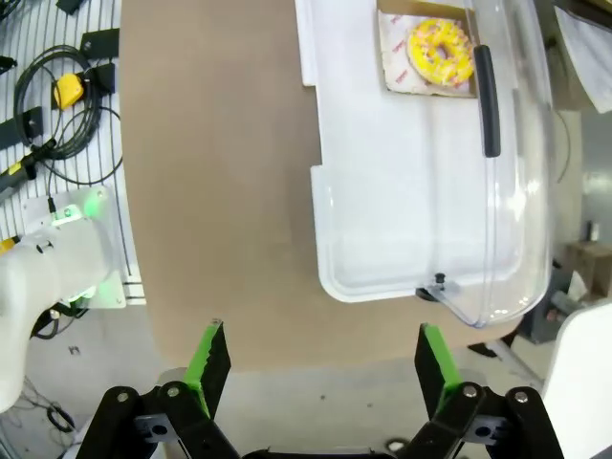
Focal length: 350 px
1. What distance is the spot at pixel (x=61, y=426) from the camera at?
155.2 cm
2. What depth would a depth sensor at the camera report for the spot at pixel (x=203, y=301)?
46.9 cm
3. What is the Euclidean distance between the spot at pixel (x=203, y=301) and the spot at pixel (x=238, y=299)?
5.2 cm
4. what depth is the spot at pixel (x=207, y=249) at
45.2 cm
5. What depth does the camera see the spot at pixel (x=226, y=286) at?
46.5 cm
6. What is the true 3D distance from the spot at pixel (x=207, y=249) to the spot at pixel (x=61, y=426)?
214.6 cm
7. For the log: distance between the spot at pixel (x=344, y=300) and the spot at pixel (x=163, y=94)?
36.5 cm
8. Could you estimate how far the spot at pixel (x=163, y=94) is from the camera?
40.5 cm
